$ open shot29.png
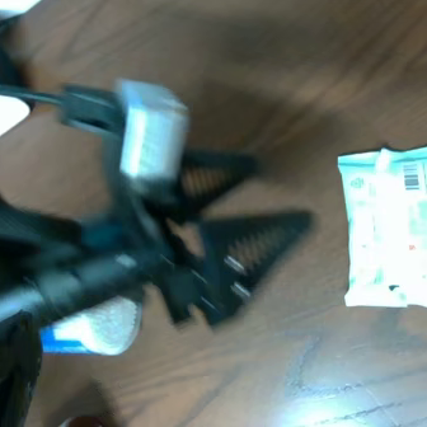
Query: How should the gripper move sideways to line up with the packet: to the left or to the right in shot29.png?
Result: right
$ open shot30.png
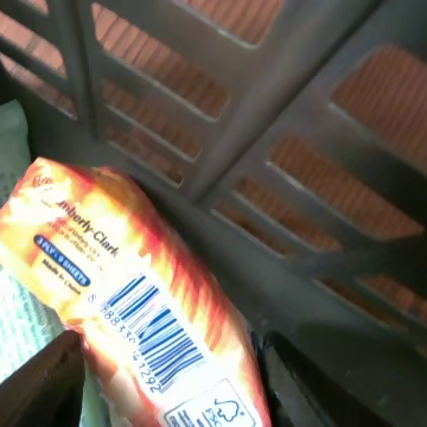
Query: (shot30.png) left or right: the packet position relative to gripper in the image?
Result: left
